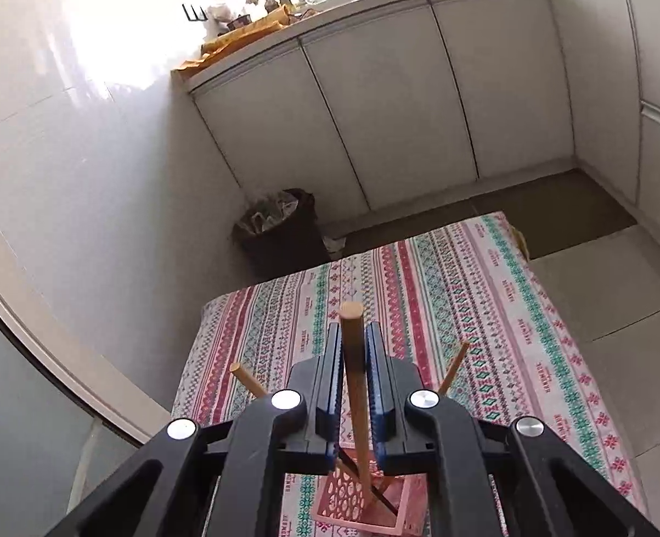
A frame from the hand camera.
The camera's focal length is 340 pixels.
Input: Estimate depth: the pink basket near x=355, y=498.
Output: about 268 mm
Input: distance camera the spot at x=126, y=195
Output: about 643 mm
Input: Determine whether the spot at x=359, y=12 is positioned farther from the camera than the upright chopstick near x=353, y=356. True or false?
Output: true
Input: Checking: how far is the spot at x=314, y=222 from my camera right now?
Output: about 1047 mm
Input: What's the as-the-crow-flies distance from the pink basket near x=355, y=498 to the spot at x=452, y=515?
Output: about 283 mm
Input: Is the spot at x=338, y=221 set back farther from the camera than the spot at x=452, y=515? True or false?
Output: true
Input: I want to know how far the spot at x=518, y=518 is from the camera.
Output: about 50 mm
